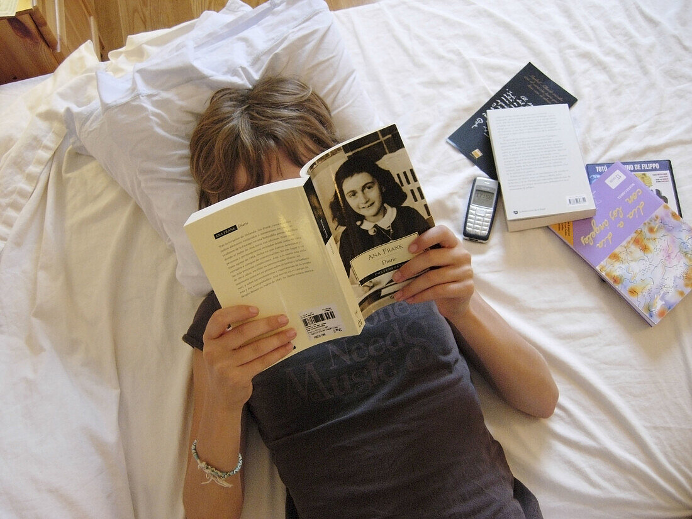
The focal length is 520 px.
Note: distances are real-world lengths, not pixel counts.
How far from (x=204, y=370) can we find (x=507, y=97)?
904 mm

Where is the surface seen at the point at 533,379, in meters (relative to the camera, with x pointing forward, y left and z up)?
(0.85, -0.30, -0.19)

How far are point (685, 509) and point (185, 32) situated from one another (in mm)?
1376

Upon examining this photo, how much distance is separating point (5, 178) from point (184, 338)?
52 centimetres

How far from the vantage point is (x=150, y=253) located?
1.05m

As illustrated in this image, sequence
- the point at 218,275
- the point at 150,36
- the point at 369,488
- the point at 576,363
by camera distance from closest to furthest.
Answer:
the point at 218,275, the point at 369,488, the point at 576,363, the point at 150,36

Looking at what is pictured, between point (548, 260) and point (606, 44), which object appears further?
point (606, 44)

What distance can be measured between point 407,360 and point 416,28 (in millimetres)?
887

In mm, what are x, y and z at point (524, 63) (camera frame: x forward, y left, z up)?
(1253, -431, 472)

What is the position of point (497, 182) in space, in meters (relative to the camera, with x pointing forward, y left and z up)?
(1.12, -0.33, 0.17)

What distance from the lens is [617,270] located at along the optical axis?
1027 millimetres

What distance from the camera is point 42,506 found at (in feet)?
2.63

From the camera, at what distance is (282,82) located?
892mm

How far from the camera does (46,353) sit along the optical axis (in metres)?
0.91

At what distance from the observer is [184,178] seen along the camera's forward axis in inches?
38.8

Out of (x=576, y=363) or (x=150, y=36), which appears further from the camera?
(x=150, y=36)

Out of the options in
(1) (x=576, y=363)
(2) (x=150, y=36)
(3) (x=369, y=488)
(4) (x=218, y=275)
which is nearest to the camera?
(4) (x=218, y=275)

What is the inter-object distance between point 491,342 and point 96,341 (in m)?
0.70

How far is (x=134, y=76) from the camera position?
0.98 metres

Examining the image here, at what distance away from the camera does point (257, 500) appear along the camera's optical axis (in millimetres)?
898

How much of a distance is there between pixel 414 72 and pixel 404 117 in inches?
5.4

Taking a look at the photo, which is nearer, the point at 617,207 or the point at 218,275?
the point at 218,275

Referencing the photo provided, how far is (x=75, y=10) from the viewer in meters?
1.49
